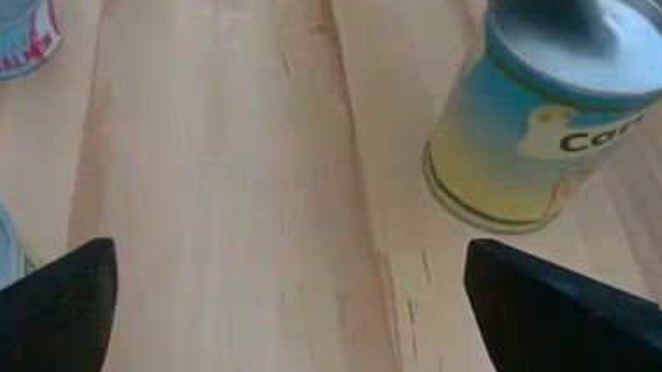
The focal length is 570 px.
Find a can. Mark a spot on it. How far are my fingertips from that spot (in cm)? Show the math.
Where the fingertips would meet: pixel (303, 258), depth ≈ 10.9 cm
Can: pixel (592, 37), depth ≈ 18.9 cm
Ahead = object depth - fingertip depth = 18.9 - 10.9 = 8.0 cm
Right of the fingertips ≈ 10.5 cm
Down from the fingertips ≈ -6.0 cm
Straight-line distance = √(ahead² + right² + down²) = √(8.0² + 10.5² + (-6.0)²) = 14.5 cm
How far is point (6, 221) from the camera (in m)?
0.17
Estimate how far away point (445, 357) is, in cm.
22.6
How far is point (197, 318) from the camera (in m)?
0.24
